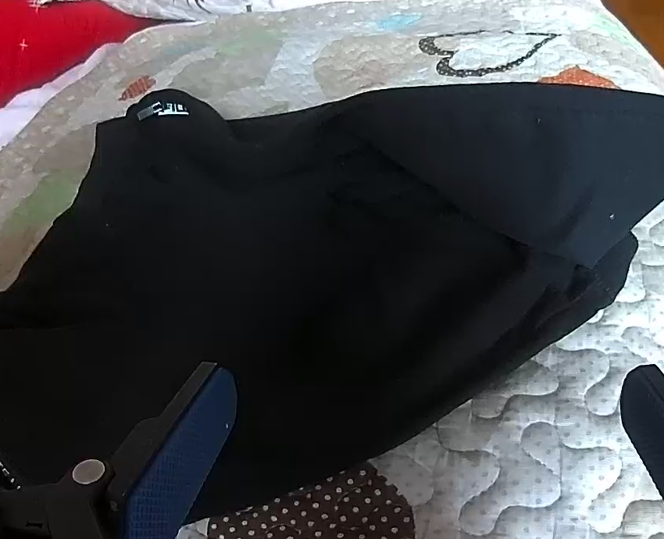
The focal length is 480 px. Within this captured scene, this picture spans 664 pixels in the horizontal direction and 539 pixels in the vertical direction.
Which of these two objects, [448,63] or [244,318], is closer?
[244,318]

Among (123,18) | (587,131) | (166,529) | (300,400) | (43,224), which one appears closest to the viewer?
(166,529)

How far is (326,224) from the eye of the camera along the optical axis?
0.733ft

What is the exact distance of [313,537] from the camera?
15.7cm

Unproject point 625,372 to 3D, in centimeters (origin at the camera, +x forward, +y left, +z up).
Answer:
(16.7, -11.7, -4.4)

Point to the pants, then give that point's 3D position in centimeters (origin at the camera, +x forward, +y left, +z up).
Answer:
(338, 259), at (21.9, -0.3, 0.4)

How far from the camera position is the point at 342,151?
22.5 cm

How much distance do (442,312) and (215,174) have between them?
15.2 cm

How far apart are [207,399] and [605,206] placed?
161mm

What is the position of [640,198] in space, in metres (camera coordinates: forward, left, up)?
(0.167, -0.125, 0.028)

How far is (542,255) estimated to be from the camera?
190mm

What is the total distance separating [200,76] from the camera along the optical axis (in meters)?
0.467

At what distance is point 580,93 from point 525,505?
155mm

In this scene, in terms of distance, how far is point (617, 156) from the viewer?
0.523 ft

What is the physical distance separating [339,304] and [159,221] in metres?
0.131

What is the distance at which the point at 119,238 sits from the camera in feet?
0.912

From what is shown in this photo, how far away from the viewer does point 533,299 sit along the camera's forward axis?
0.607 ft

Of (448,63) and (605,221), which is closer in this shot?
(605,221)
